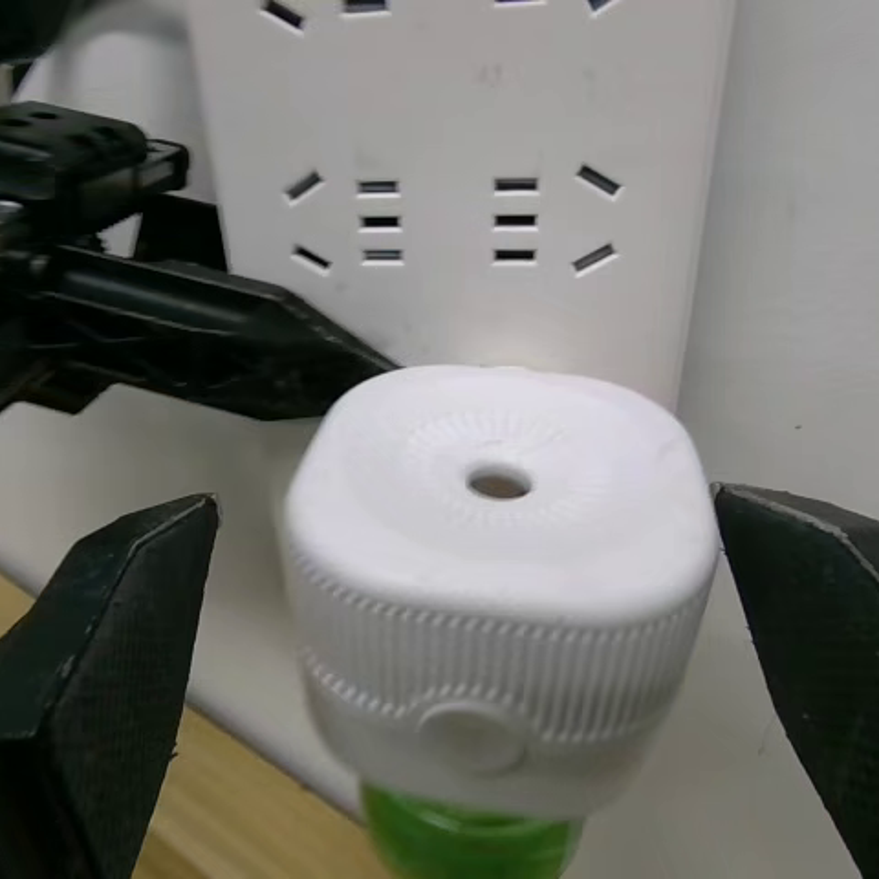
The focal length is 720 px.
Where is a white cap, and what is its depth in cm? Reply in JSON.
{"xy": [502, 541], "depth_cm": 8.8}
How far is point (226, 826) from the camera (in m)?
0.324
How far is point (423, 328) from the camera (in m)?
0.140
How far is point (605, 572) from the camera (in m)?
0.085
